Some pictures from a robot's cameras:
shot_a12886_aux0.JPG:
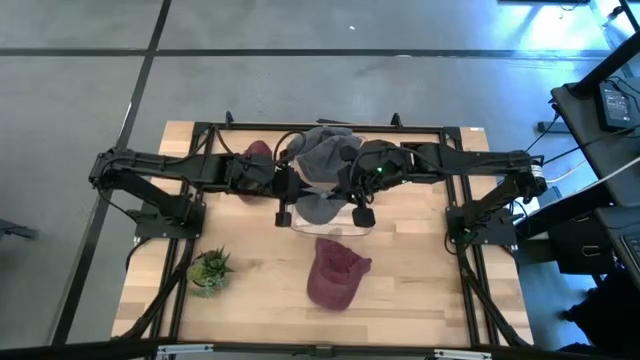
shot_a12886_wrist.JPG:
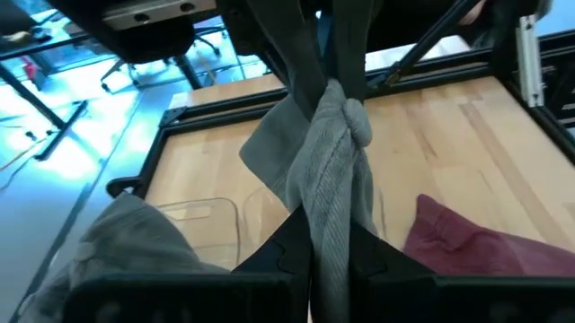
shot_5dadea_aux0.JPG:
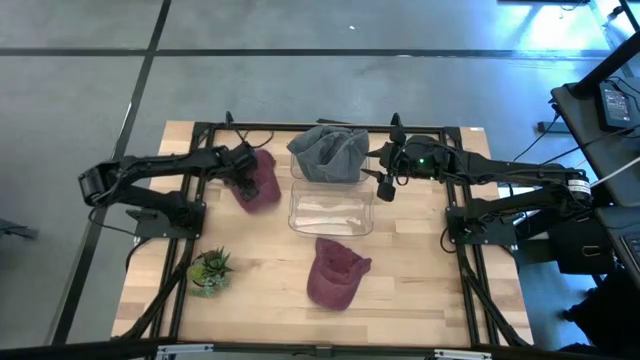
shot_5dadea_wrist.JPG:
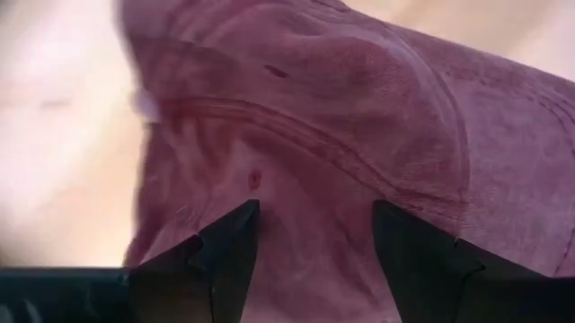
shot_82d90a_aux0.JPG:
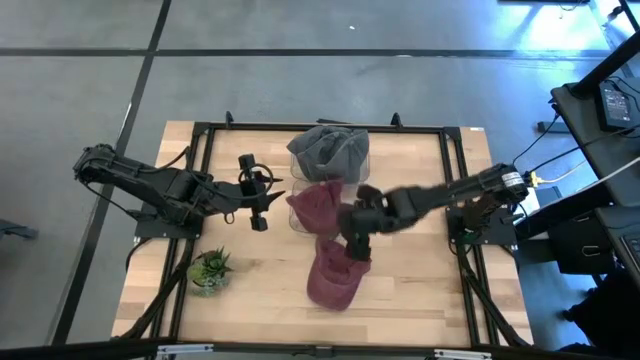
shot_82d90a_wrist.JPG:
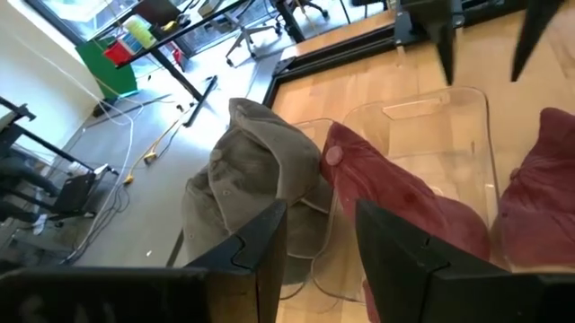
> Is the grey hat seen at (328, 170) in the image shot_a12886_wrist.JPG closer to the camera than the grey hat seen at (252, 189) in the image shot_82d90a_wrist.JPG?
Yep.
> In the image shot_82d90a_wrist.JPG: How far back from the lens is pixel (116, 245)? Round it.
8 ft.
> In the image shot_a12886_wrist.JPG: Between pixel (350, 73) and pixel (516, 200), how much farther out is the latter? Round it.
1 ft.
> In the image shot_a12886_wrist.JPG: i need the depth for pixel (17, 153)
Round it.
8 ft.
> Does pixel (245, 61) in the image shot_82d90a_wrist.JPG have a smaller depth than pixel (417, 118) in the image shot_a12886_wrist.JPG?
Nope.
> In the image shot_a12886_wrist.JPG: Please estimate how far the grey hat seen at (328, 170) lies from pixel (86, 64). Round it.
14 ft.
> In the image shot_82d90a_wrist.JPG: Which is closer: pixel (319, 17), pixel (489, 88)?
Pixel (489, 88).
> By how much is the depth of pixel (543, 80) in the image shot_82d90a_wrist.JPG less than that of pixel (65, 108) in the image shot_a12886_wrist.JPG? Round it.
8 ft.
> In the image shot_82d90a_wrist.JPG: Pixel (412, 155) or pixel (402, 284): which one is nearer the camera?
Pixel (402, 284).
